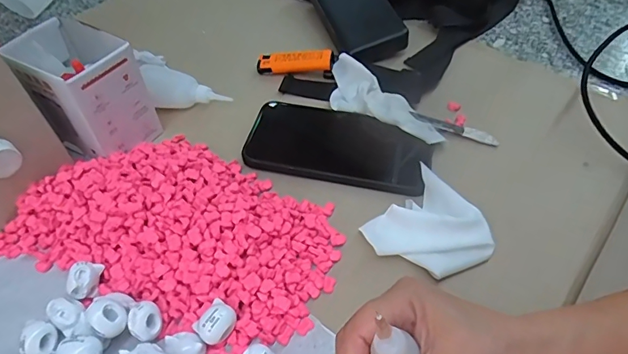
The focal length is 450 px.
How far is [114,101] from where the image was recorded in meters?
0.368

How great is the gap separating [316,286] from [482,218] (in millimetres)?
132

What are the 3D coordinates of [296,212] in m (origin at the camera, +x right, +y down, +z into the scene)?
(-0.014, 0.028, 0.357)

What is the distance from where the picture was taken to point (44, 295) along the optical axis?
1.090ft

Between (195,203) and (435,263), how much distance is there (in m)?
0.181

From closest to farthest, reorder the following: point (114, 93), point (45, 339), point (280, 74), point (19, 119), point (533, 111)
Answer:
point (45, 339) → point (19, 119) → point (114, 93) → point (533, 111) → point (280, 74)

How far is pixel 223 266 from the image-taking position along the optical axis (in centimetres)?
31.1

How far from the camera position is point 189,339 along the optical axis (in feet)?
0.941

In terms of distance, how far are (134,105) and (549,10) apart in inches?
18.81

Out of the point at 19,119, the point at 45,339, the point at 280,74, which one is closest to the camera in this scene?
the point at 45,339

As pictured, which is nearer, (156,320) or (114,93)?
(156,320)

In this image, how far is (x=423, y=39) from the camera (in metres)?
0.514

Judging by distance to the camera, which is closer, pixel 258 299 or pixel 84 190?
pixel 258 299

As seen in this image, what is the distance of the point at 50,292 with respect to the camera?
1.096ft

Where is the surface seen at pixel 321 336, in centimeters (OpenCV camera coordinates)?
(0.5, 10.7, 30.1)

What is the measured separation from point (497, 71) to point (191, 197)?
1.096ft

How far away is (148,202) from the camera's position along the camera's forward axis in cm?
33.4

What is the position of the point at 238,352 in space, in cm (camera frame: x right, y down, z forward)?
(-4.9, 11.5, 29.6)

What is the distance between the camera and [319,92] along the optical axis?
0.459 metres

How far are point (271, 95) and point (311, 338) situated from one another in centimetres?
24.8

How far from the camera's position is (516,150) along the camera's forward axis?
39.8cm

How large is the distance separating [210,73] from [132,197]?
209mm

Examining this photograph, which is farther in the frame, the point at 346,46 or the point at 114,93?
the point at 346,46
